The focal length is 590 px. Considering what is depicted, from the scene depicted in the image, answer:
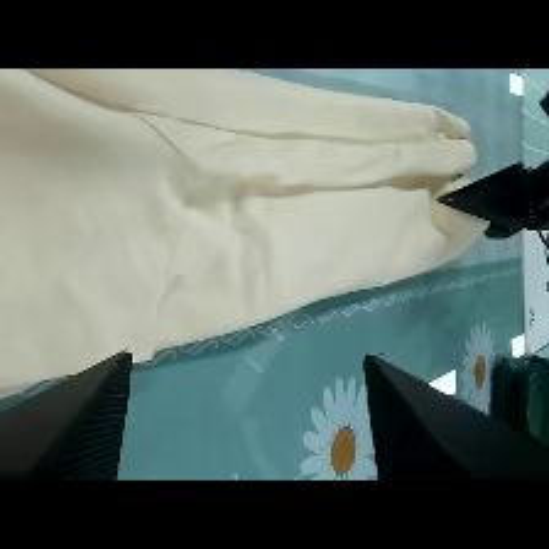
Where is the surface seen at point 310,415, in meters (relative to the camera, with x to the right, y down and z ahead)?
(0.041, 0.100, 0.446)

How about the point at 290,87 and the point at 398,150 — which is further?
the point at 398,150

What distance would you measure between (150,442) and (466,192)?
1.212 ft

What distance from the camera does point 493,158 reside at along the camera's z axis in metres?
0.756

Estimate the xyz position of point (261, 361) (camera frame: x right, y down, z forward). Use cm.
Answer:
(0.4, 5.3, 40.2)

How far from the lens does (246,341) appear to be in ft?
1.281

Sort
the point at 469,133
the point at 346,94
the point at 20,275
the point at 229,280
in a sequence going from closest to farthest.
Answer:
the point at 20,275, the point at 229,280, the point at 346,94, the point at 469,133

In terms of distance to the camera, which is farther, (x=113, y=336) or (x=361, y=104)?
(x=361, y=104)

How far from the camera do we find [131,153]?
0.315 m

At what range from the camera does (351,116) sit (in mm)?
491

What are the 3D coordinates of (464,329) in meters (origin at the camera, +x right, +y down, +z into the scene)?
(0.240, 0.053, 0.678)

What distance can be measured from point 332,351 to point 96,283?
0.741ft

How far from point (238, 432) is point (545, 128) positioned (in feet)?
2.608

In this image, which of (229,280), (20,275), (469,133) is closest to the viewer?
(20,275)

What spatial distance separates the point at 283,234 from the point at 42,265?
0.615 ft

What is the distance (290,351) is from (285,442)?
0.213 ft

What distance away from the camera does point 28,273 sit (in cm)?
27.4

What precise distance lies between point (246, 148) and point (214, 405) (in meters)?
0.168

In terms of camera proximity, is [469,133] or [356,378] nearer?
[356,378]

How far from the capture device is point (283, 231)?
421 millimetres

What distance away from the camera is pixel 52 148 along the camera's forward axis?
0.281m

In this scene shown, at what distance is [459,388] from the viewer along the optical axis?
0.666 m

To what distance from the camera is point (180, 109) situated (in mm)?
340
